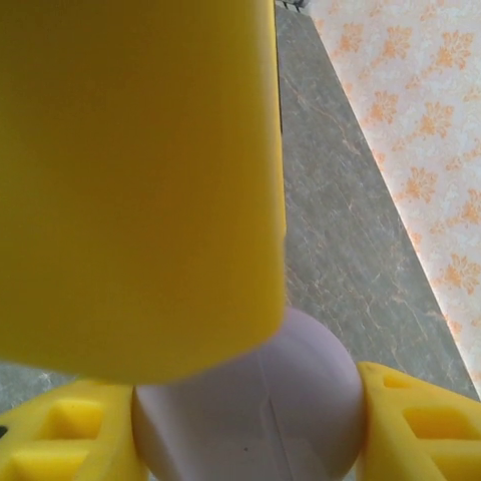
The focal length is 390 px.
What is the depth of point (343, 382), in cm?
7.5
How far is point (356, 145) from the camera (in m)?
0.610
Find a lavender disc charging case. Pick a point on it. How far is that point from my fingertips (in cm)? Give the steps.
Where the fingertips would meet: pixel (257, 384), depth ≈ 9.3 cm
Lavender disc charging case: pixel (263, 412), depth ≈ 7.3 cm
Forward = object depth - fingertip depth = 7.3 - 9.3 = -2.0 cm
Right of the fingertips ≈ 0.1 cm
Down from the fingertips ≈ -0.3 cm
Distance = √(forward² + right² + down²) = √((-2.0)² + 0.1² + (-0.3)²) = 2.0 cm
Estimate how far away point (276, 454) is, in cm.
7.5
